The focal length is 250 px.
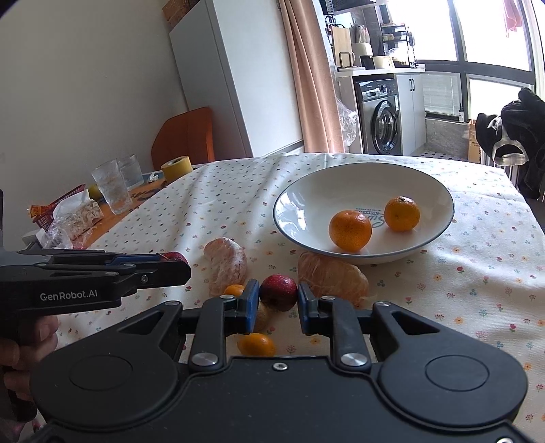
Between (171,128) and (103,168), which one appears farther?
(171,128)

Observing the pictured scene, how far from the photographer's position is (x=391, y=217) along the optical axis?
0.253m

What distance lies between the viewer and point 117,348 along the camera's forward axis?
5.3cm

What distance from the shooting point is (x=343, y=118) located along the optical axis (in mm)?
1386

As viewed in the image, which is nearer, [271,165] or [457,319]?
[457,319]

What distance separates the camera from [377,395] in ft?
0.140

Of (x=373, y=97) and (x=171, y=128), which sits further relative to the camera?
(x=373, y=97)

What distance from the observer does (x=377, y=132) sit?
1.679 meters

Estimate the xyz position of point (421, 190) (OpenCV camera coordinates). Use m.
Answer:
(0.179, -0.044, 0.284)

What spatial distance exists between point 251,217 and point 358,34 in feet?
8.647

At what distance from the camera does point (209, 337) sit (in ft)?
0.217

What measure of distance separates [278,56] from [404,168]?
1051mm

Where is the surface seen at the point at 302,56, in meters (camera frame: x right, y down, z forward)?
(0.114, -0.846, 1.067)

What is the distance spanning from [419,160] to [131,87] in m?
1.440

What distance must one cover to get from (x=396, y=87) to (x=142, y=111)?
1.887 meters

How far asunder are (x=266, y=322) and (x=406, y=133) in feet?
7.632

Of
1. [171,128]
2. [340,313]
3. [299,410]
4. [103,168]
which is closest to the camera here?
[299,410]

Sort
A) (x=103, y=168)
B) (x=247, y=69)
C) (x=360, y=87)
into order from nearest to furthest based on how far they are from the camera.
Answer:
(x=103, y=168) → (x=247, y=69) → (x=360, y=87)

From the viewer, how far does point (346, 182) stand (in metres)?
0.351

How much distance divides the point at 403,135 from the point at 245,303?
7.679 ft

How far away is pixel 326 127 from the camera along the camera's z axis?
4.194ft

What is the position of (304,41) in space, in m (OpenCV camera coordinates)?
(0.126, -0.934, 1.041)

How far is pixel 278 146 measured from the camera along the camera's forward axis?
1204mm
